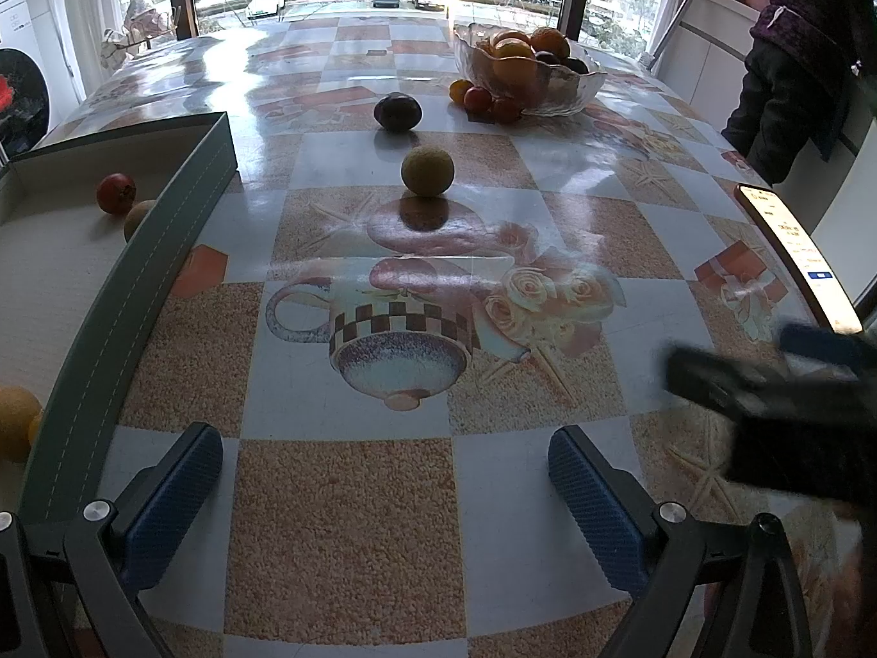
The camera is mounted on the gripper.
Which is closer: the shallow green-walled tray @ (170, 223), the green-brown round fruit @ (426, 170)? the shallow green-walled tray
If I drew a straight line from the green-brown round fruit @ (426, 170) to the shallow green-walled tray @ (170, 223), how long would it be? approx. 0.113 m
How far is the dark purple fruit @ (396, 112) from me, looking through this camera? approx. 0.214 m
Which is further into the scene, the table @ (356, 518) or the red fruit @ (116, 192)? the red fruit
